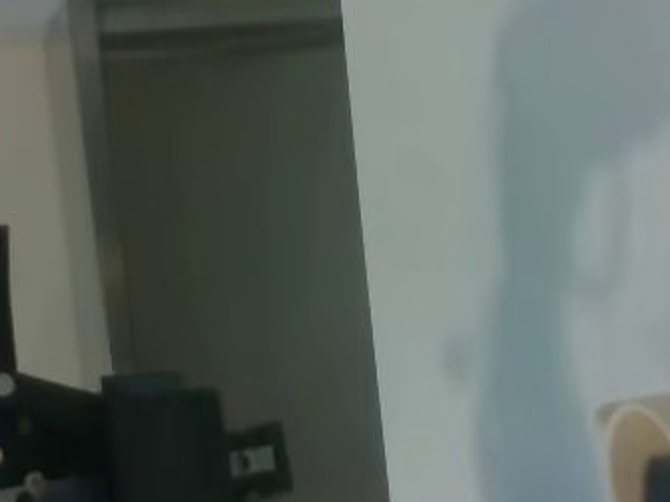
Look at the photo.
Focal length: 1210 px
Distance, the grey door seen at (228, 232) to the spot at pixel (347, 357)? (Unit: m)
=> 0.24 m
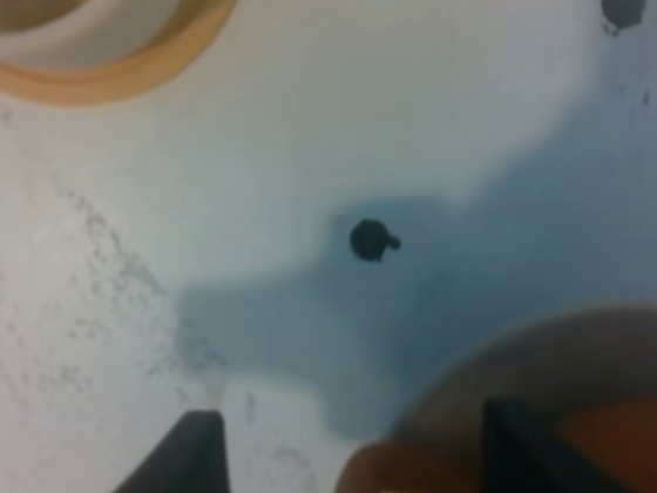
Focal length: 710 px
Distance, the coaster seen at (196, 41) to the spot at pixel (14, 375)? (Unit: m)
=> 0.09 m
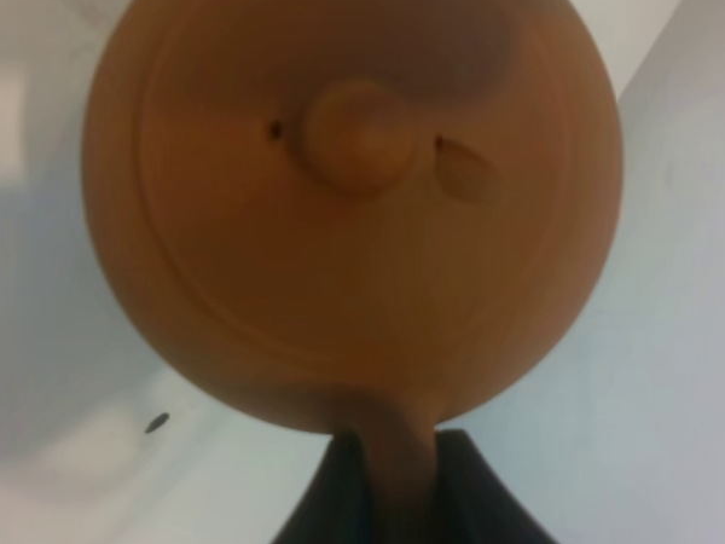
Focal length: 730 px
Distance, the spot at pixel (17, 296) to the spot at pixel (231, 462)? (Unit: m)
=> 0.14 m
